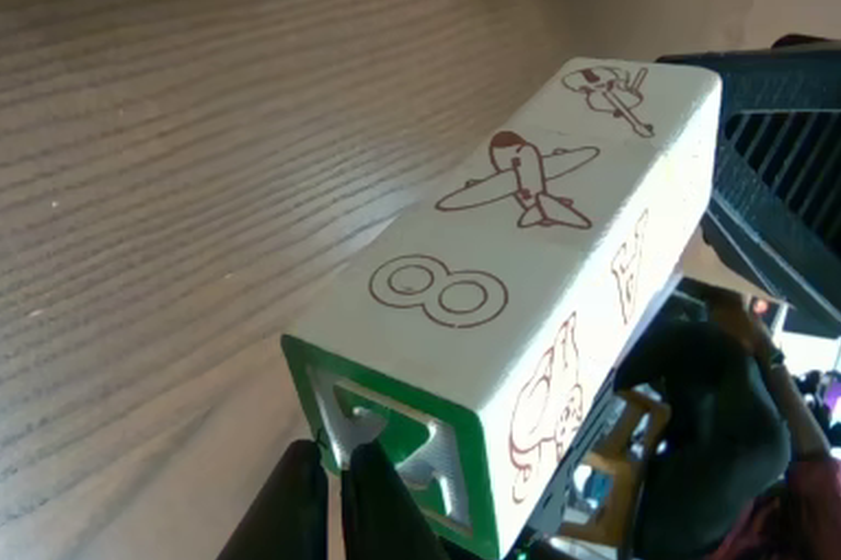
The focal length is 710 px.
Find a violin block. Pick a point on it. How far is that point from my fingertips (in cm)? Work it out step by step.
Where the fingertips would meet: pixel (330, 477), depth ≈ 9.5 cm
Violin block: pixel (452, 346), depth ≈ 9.2 cm
Forward = object depth - fingertip depth = 9.2 - 9.5 = -0.3 cm
Right of the fingertips ≈ 1.6 cm
Down from the fingertips ≈ -1.8 cm
Total distance = √(forward² + right² + down²) = √((-0.3)² + 1.6² + (-1.8)²) = 2.4 cm
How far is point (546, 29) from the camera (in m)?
0.335
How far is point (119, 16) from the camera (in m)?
0.155
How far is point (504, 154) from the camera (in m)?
0.124
